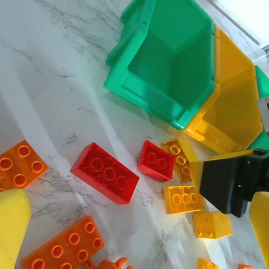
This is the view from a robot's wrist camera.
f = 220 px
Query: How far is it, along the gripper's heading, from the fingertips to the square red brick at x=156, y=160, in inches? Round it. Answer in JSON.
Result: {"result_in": 5}
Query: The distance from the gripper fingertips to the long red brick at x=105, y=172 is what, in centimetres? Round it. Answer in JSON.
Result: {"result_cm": 12}
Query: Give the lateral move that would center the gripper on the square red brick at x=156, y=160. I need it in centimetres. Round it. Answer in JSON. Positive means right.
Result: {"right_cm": 2}
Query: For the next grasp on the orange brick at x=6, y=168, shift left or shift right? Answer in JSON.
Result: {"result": "left"}
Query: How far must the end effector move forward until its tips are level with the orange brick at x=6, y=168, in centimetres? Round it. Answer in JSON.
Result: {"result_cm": 6}
